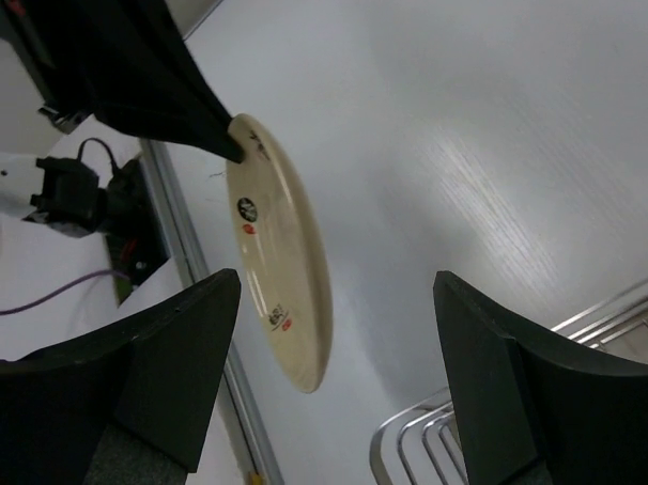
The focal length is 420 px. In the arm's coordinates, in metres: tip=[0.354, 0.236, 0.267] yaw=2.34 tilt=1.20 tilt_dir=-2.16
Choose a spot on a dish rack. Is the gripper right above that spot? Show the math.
Dish rack: pixel (637, 325)
Going straight down, the gripper lands at: (479, 318)
Error right in the image ≈ 0.113 m
Error up in the image ≈ -0.009 m
Image right, in the arm's axes = (cos(yaw), sin(yaw)) = (cos(2.34), sin(2.34)) = (-0.696, 0.718)
Image up, in the arm's axes = (-sin(yaw), cos(yaw)) = (-0.718, -0.696)
Move = error right × image right + error up × image up = 0.113 × (-0.696, 0.718) + (-0.009) × (-0.718, -0.696) = (-0.072, 0.087) m
Goal = tip + move = (0.354, 0.236) + (-0.072, 0.087) = (0.282, 0.323) m
Distance to move = √((-0.072)² + 0.087²) = 0.113 m
Lined up (within 0.02 m)? 0.113 ≥ 0.02, so no
